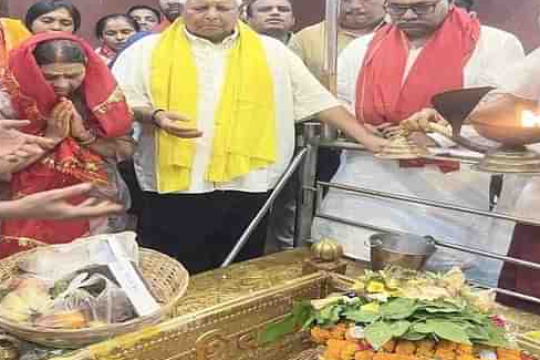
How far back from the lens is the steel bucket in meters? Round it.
2.5

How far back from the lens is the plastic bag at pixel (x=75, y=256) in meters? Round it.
2.2

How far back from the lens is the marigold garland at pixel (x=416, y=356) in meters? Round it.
1.9

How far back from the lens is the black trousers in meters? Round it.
2.9

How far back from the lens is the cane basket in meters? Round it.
2.3

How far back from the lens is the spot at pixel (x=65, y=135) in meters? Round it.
2.5

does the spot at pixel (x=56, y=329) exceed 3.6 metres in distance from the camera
nope

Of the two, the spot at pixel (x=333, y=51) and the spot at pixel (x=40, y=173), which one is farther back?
spot at pixel (x=333, y=51)

